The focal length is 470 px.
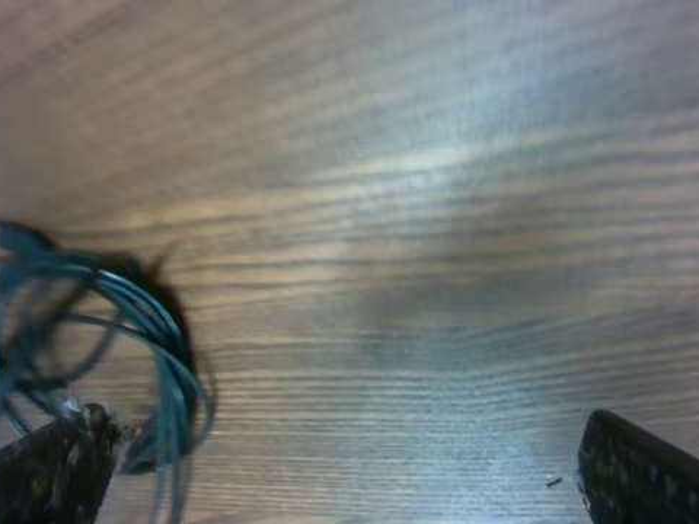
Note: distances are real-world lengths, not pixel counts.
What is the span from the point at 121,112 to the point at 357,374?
6.45 inches

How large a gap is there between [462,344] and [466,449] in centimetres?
4.8

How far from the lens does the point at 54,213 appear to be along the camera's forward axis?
9.58 inches

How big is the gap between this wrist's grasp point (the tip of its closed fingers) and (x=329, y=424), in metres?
0.132

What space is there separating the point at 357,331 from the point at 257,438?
0.261 ft

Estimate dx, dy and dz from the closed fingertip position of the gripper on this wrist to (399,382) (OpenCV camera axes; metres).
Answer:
(0.021, 0.018, 0.112)

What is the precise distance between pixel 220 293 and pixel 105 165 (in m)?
0.085

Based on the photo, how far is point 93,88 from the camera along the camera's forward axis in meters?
0.223

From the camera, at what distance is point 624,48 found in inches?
6.31

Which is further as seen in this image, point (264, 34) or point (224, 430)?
point (224, 430)

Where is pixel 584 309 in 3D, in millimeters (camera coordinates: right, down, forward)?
(90, 18, 179)

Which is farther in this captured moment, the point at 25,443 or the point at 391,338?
the point at 391,338

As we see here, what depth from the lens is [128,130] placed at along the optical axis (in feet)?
0.728

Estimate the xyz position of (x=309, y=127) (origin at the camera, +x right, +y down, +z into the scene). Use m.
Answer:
(-0.017, -0.056, 0.197)

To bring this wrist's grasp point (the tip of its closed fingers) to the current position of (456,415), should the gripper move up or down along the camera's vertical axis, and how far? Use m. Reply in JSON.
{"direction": "down", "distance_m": 0.031}

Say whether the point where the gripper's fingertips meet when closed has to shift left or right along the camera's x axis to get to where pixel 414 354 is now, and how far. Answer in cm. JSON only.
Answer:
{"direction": "right", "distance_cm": 2.7}

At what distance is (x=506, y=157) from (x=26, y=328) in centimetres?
26.6

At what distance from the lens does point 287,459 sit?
0.231 m

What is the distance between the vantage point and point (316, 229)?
0.205 metres

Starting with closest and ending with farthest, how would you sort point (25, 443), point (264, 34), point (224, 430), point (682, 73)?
point (25, 443)
point (682, 73)
point (264, 34)
point (224, 430)

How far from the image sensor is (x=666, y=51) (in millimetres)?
157

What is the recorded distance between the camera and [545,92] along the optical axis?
0.557ft

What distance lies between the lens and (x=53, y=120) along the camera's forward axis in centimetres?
23.3

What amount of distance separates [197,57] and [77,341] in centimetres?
16.2

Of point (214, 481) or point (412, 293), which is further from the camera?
point (214, 481)

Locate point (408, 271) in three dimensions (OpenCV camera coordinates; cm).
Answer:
(2.4, 0.4, 19.6)

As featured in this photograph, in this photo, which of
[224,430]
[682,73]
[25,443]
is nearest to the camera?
[25,443]
